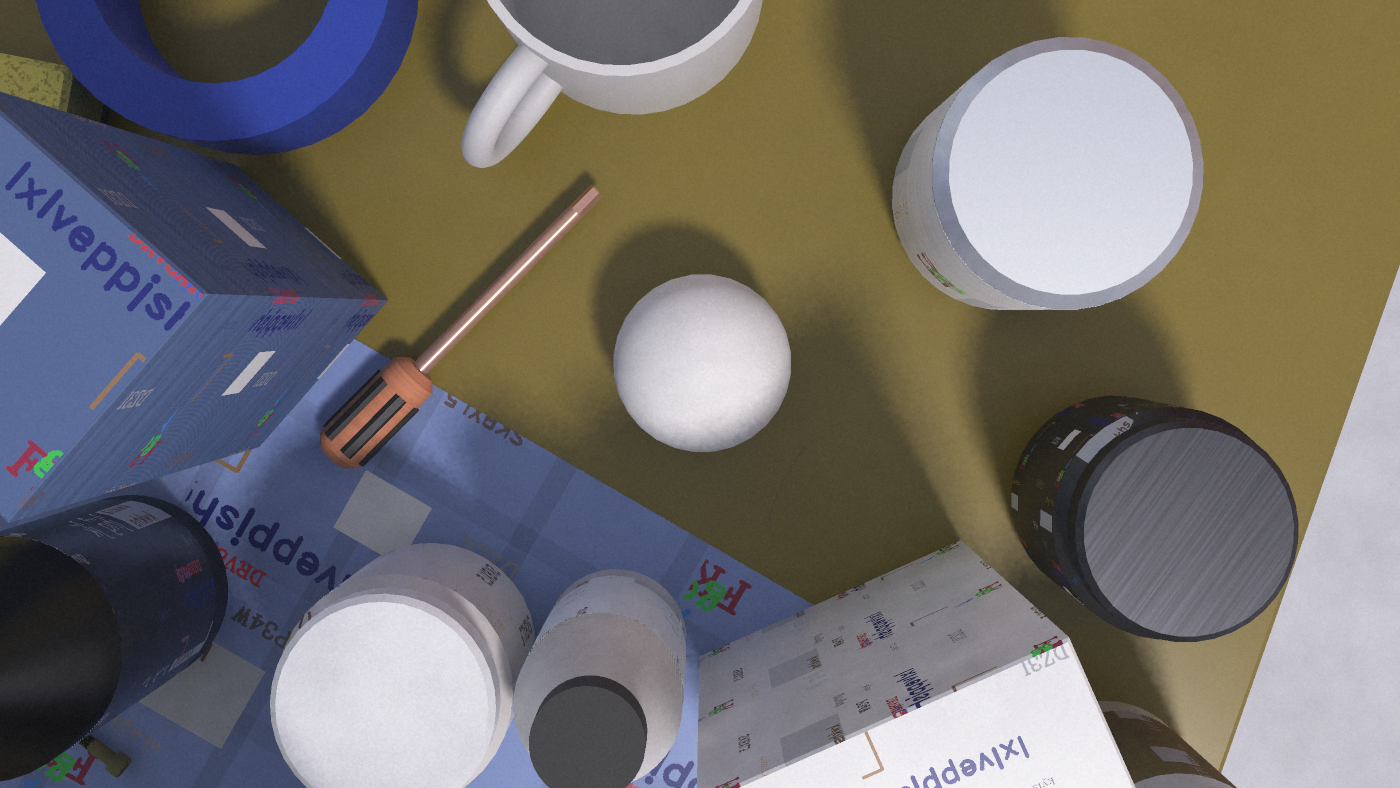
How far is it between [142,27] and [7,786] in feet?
0.853

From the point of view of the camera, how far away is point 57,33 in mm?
527

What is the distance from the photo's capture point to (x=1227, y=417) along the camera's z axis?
0.579 m

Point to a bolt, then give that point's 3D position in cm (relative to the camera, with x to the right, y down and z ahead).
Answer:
(106, 755), at (-19.9, 12.1, 57.9)

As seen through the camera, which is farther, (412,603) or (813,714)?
(412,603)

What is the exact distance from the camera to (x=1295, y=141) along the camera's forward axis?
1.885ft

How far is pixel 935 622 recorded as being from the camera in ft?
1.577

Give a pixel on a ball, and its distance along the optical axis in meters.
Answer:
[702,363], 0.522 meters

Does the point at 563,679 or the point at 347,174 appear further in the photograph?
the point at 347,174

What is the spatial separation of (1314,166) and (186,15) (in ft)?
1.244

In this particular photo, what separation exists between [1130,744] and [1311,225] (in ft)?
0.609

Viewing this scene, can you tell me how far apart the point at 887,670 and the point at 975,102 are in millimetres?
154

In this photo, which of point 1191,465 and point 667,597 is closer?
point 1191,465

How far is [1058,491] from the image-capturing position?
1.656 ft

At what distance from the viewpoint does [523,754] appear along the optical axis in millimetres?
585

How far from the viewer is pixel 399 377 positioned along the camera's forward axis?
22.10 inches

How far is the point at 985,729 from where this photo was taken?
40.8 centimetres

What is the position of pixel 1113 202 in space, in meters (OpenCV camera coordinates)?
(0.112, -0.052, 0.466)

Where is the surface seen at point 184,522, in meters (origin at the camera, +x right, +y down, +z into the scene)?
(-0.170, 0.042, 0.570)
